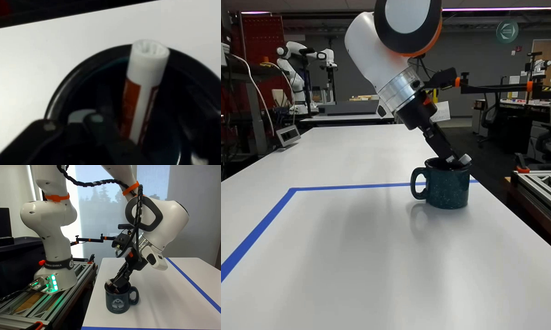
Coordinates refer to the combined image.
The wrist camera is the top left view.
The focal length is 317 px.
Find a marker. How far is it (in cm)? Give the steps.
Location: (141, 93)
Edge pixels: (125, 85), (156, 95)
Apparent size = sqrt((156 - 125)**2 + (95 - 85)**2) = 33 px
Physical size ~ 1.7 cm
Depth = focal length * physical size / apparent size = 317 * 1.7 / 33 = 16.3 cm
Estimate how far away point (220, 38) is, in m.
0.269
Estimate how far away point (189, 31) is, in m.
0.271
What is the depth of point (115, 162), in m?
0.092
